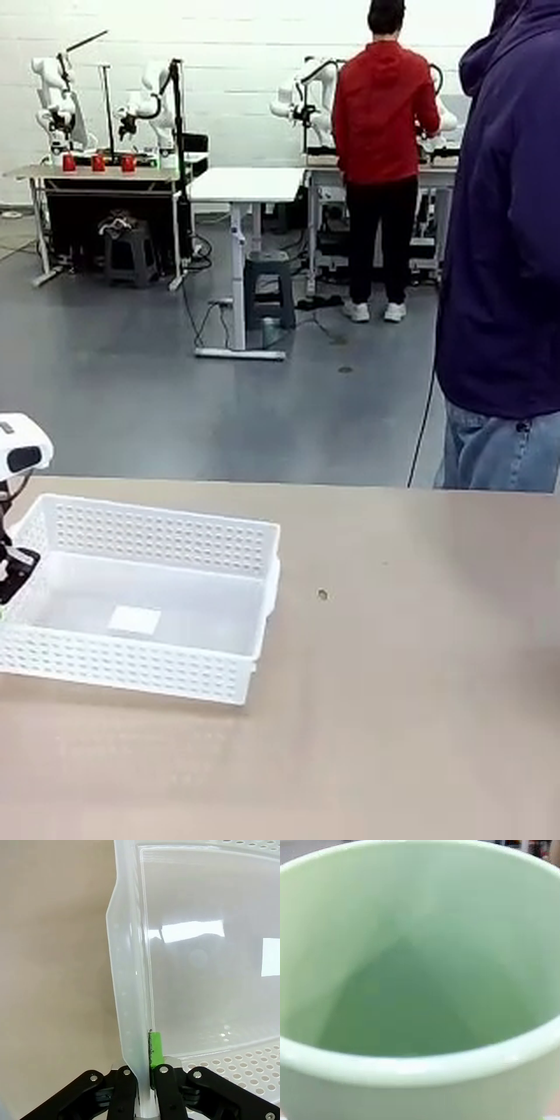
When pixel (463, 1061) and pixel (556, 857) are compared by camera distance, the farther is pixel (556, 857).
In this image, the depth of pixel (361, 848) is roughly 11 centimeters.
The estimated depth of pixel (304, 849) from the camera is 352 centimeters.
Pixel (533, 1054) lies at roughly 6 centimeters from the camera.
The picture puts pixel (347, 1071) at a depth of 5 centimeters.
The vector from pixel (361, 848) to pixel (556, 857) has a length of 242 centimeters.
